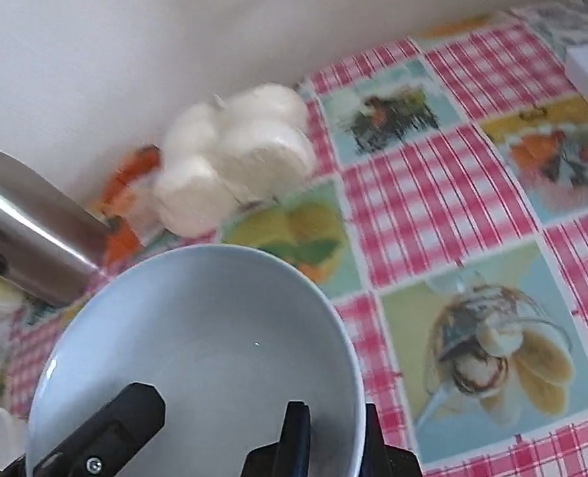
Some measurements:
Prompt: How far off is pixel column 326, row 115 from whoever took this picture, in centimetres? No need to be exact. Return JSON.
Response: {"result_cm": 41}

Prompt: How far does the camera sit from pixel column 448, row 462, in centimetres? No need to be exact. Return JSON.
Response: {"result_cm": 19}

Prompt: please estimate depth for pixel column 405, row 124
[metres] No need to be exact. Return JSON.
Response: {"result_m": 0.35}

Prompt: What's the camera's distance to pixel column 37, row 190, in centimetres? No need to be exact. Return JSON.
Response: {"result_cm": 40}

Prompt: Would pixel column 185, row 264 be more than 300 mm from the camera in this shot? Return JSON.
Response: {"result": false}

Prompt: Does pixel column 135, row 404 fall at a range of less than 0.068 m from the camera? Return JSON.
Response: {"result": false}

